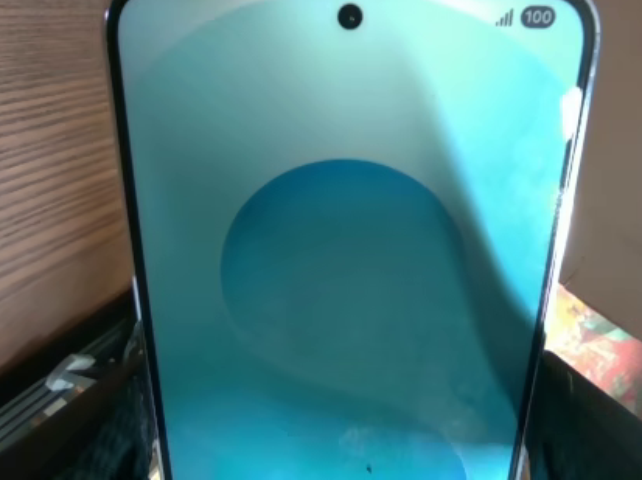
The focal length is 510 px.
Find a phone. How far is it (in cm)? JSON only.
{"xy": [350, 109], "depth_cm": 7.4}
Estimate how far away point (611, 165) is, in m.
0.780
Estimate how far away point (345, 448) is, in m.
0.094
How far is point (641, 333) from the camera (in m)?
0.866
